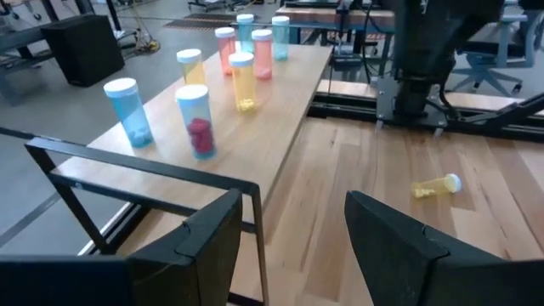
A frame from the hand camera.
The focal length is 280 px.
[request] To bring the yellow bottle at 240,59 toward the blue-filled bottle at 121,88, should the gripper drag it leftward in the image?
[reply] yes
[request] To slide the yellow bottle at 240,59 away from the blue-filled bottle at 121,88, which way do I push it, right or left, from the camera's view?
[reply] right
